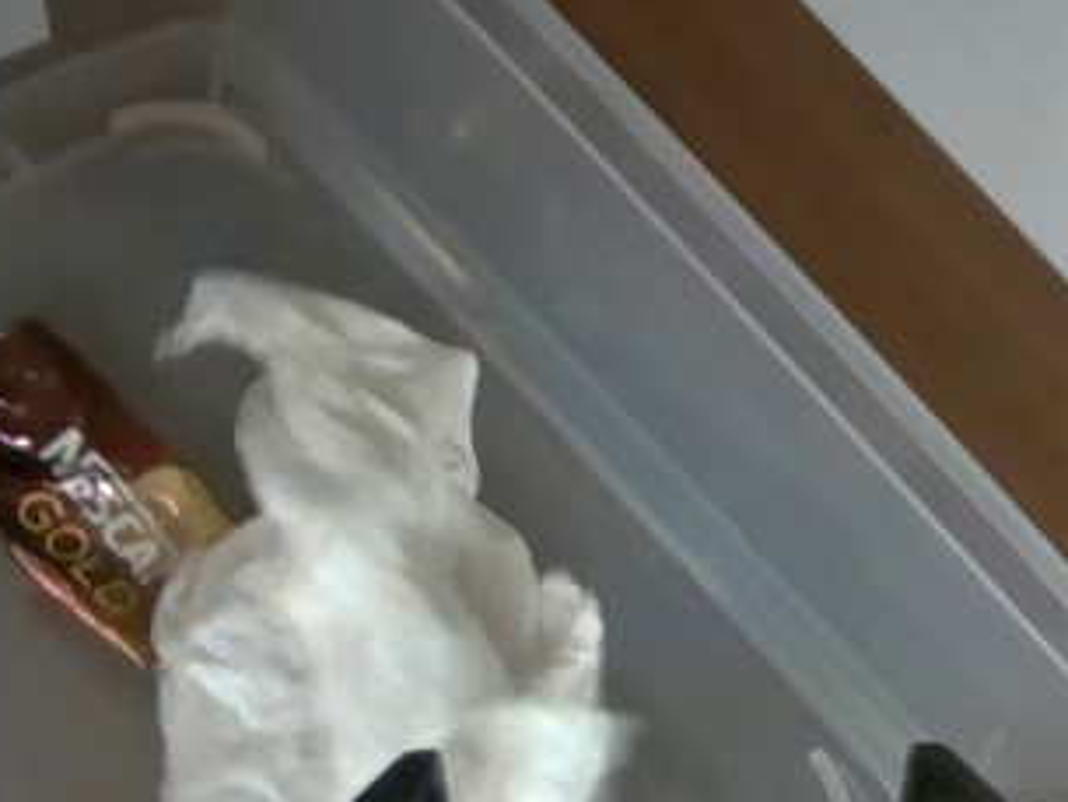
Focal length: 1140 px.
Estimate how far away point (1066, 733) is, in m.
0.253
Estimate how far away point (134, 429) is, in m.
0.255
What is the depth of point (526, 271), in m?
0.310
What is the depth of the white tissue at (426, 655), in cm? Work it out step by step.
Physical span ≈ 9.0 cm
Endpoints: (156, 646), (600, 661)
Apparent span = sqrt((600 - 156)^2 + (661 - 646)^2) = 444 px
Distance from the camera = focal length * physical span / apparent span = 1140 * 9.0 / 444 = 23.1 cm
